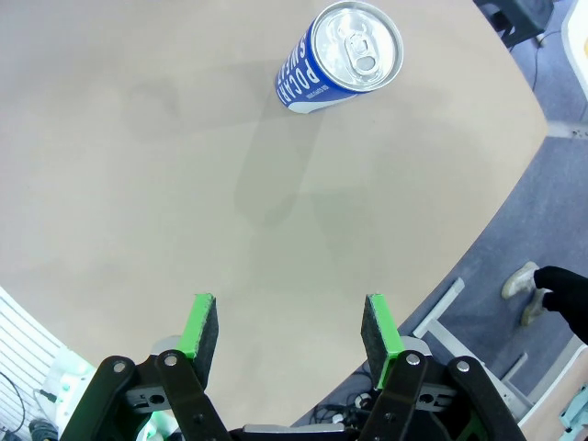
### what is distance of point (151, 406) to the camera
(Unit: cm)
Looks like 8.9 centimeters.

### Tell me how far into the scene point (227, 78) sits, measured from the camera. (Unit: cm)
Maybe 26.2 centimeters.

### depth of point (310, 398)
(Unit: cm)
Point (310, 398) sits about 36.0 centimeters away.

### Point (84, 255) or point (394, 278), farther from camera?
Looks like point (394, 278).

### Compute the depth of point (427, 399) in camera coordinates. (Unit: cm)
Looks like 9.4 centimeters.

